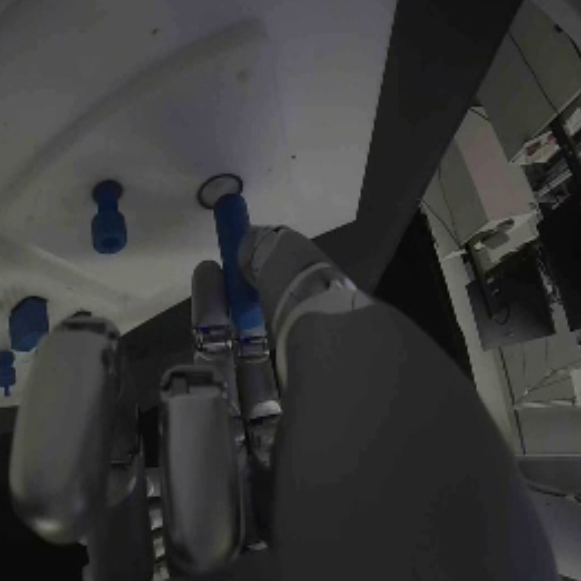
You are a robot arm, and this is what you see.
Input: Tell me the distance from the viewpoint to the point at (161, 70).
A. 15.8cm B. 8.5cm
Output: B. 8.5cm
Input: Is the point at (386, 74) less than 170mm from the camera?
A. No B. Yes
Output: B. Yes
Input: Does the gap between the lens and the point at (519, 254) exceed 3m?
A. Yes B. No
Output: B. No
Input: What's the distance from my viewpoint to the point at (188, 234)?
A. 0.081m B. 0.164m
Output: B. 0.164m
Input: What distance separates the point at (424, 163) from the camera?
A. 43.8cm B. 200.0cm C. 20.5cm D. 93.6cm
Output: C. 20.5cm
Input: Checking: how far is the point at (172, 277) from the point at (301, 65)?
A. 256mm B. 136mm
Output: B. 136mm
